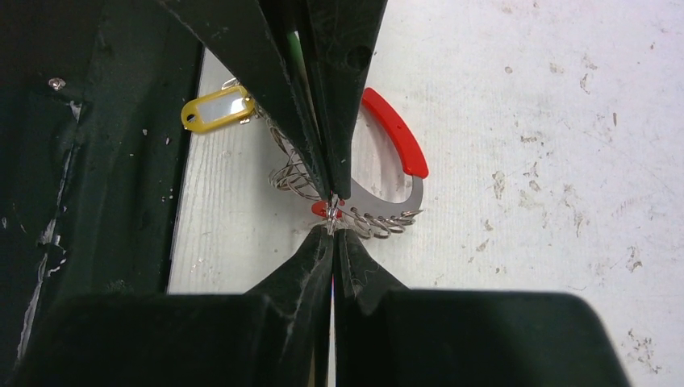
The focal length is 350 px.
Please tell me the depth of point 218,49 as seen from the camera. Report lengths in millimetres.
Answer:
94
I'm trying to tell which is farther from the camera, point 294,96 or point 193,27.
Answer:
point 294,96
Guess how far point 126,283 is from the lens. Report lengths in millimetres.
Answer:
204
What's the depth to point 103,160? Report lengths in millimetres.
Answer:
214
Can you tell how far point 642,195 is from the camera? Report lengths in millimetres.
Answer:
297
